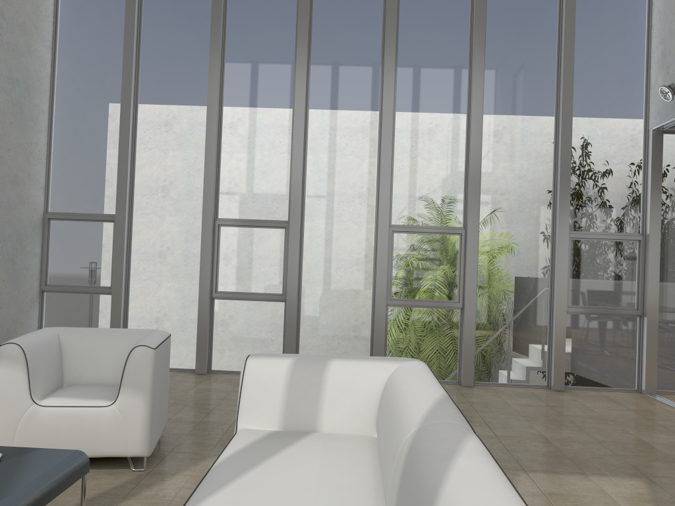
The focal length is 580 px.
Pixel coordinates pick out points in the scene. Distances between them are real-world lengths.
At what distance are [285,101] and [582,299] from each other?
3.72 metres

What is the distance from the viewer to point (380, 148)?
611 centimetres

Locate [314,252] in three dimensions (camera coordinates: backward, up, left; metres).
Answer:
(-6.14, 0.01, 0.24)

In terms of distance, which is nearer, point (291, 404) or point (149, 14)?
point (291, 404)

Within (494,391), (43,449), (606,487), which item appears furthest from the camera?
(494,391)

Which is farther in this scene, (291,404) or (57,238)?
(57,238)

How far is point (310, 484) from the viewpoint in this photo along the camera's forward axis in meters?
2.10

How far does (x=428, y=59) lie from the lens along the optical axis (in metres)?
6.14

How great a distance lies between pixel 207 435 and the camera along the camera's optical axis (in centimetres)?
393

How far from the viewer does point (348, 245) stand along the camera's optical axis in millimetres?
6127

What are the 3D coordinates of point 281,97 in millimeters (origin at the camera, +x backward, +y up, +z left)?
(-6187, 1650, 590)

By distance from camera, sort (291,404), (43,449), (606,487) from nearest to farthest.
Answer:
(43,449) < (291,404) < (606,487)

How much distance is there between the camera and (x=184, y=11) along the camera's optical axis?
6239 mm

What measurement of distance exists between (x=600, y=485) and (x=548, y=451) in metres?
0.59

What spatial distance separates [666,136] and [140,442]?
5756mm

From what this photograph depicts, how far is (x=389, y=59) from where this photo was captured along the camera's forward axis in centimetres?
604

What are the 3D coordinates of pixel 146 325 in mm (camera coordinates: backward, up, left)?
(-6181, -763, 2018)

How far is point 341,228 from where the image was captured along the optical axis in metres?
6.13

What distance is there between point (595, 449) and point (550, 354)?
2103 millimetres

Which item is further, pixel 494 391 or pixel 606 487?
pixel 494 391

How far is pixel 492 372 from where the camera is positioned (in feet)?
19.8

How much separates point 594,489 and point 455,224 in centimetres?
328

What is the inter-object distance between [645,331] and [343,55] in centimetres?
421
